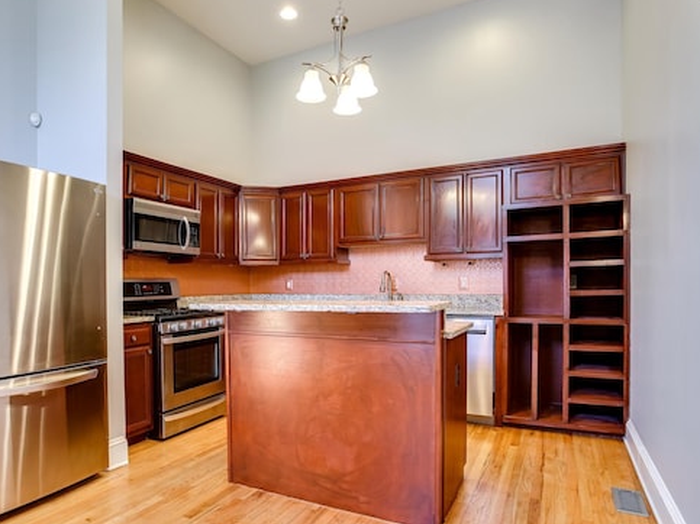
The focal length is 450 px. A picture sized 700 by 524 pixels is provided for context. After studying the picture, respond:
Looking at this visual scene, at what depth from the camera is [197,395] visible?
3.80 m

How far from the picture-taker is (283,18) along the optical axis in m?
4.74

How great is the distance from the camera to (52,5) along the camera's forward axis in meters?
3.20

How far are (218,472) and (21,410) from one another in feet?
4.00

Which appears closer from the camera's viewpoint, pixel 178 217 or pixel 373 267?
pixel 178 217

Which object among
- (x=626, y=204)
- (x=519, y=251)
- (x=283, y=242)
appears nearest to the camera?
(x=626, y=204)

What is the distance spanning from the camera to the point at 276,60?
5.64 m

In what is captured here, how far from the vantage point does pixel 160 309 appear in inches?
163

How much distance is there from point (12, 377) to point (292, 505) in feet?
5.44

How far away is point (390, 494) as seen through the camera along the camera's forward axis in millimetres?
2269

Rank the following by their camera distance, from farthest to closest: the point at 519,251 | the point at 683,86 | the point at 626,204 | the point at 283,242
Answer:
the point at 283,242, the point at 519,251, the point at 626,204, the point at 683,86

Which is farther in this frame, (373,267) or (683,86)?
(373,267)

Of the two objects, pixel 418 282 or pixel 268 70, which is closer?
pixel 418 282

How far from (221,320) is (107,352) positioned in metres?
1.34

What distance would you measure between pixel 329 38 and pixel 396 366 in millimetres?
4263

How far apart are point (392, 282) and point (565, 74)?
250cm

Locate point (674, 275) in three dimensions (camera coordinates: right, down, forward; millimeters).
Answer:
(1556, 70, 2303)

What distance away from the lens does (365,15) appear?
481 centimetres

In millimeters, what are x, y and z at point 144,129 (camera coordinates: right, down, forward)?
(-1967, -1262, 4207)

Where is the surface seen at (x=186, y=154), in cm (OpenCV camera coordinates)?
(-175, -114, 471)

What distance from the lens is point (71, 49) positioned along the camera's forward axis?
10.1 ft

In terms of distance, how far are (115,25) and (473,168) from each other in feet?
10.2

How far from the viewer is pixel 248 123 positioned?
5.74 metres
